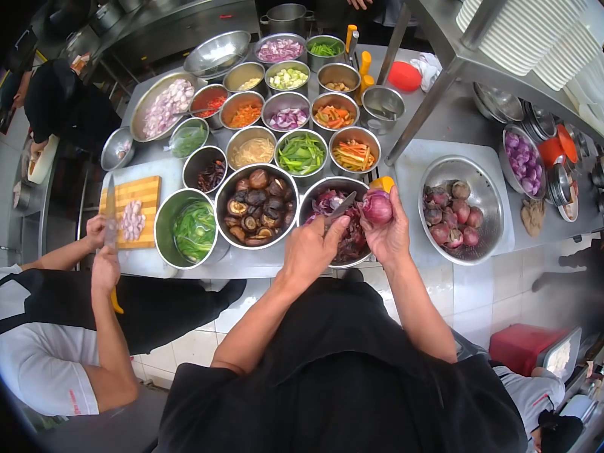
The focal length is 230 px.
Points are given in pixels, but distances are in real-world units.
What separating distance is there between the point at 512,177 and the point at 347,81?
608mm

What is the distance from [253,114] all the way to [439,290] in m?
1.445

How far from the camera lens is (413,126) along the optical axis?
400mm

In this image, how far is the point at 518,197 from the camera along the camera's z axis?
0.589m

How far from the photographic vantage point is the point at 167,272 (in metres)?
0.545

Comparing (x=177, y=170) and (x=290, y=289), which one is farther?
(x=177, y=170)

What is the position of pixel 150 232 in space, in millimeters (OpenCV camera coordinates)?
(-424, 18, 546)

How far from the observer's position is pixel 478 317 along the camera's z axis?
3.844 feet

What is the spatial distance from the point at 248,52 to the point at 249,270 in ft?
2.139

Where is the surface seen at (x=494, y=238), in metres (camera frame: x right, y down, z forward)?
(0.487, 0.035, 0.441)

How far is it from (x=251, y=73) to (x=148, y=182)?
461 millimetres

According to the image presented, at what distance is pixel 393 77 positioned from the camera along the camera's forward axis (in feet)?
2.041

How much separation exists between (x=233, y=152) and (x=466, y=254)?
25.14 inches

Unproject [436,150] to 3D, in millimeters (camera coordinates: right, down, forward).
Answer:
(378, -217, 552)

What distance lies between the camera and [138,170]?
59.8cm

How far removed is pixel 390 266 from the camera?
14.31 inches

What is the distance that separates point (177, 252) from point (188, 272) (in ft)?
0.223

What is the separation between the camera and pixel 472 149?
542 millimetres

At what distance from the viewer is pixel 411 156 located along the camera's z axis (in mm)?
575
